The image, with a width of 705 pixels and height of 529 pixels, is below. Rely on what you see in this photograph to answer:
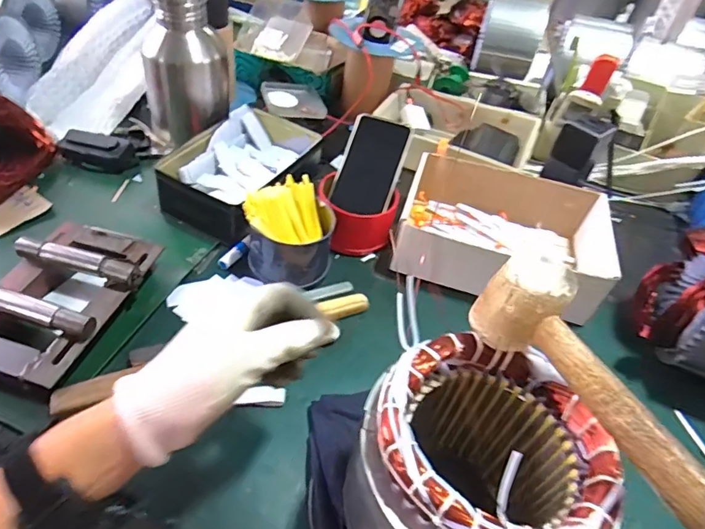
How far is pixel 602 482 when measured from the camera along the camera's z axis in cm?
27.8

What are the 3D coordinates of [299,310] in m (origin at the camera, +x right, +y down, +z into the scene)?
(-0.040, 0.034, 0.356)

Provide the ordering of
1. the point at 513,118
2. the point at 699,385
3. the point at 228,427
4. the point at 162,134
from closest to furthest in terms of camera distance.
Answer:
1. the point at 228,427
2. the point at 699,385
3. the point at 162,134
4. the point at 513,118

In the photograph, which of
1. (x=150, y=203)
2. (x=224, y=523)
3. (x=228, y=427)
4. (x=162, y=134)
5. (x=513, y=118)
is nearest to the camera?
(x=224, y=523)

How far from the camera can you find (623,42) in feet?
2.998

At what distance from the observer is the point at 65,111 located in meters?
0.773

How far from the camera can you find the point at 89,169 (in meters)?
0.691

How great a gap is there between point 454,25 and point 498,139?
51.3 centimetres

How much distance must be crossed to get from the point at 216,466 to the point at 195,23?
22.90 inches

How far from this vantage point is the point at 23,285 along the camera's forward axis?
0.495 metres

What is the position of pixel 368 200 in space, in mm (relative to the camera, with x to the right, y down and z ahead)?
(23, -98, 751)

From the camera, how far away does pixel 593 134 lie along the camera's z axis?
0.681 m

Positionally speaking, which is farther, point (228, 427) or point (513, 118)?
point (513, 118)

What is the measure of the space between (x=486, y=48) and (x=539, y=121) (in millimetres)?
255

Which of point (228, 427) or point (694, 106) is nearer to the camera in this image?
point (228, 427)

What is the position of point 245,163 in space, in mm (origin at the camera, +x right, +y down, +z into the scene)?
(-159, -148, 699)

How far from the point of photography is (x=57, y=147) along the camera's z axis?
0.689 metres

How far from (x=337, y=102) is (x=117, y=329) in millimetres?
588

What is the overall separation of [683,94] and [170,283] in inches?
31.92

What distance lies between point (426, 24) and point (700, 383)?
96.5 cm

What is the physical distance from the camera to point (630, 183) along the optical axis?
0.786m

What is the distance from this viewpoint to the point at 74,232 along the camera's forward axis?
0.556 metres

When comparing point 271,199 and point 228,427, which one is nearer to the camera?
point 228,427
